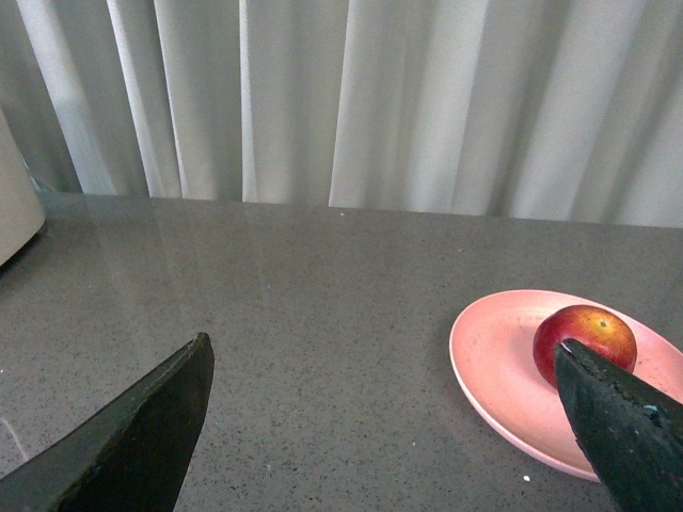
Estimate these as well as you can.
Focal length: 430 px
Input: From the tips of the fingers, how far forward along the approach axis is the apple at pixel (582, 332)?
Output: about 8.2 inches
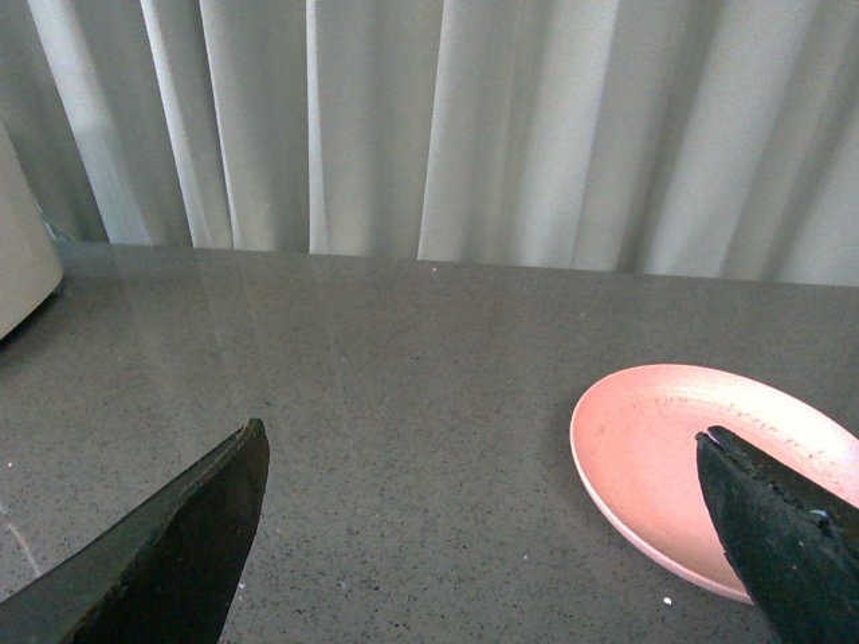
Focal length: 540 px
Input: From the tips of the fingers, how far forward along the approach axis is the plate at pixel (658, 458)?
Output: about 9.3 inches
